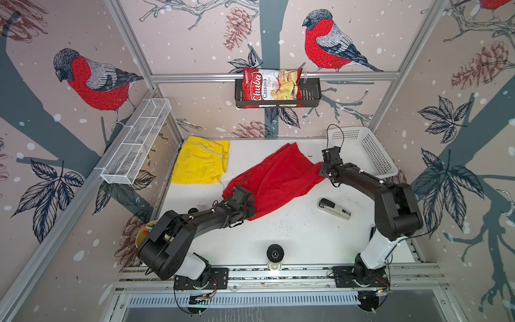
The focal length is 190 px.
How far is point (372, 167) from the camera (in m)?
1.099
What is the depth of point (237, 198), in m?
0.727
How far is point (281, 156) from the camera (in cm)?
111.1
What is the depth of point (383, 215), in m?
0.500
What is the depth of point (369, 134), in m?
1.139
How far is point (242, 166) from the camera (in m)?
1.102
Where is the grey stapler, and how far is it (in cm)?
(324, 204), 90.2 cm
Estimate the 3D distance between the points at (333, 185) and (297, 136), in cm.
50.2
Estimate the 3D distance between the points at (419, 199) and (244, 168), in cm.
83.8
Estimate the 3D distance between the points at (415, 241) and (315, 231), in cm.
45.8
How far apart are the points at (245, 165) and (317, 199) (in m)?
0.430
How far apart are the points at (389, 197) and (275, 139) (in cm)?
87.6
